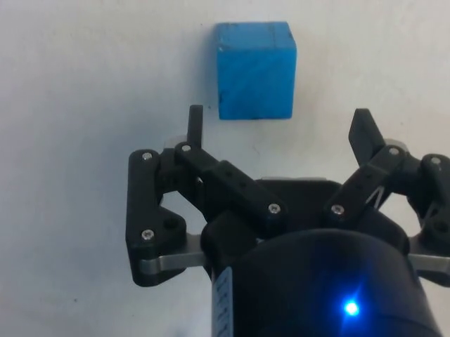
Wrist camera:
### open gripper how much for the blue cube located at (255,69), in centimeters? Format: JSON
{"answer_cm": 4.8}

